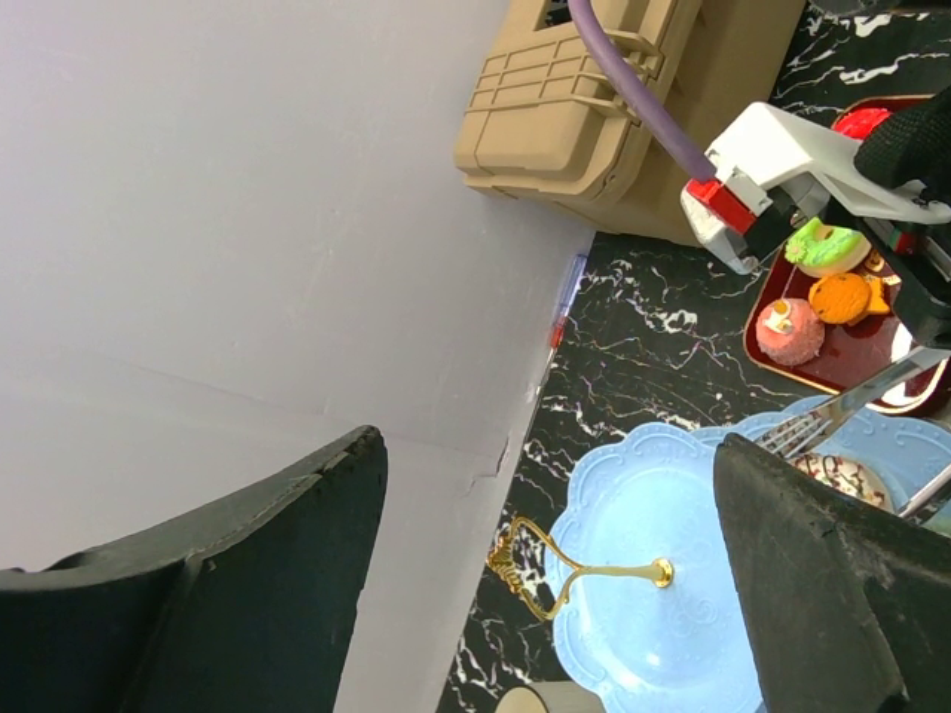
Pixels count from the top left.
What would you say the width of the cake at [789, 327] is?
Options: 2.7 cm | 4.9 cm
4.9 cm
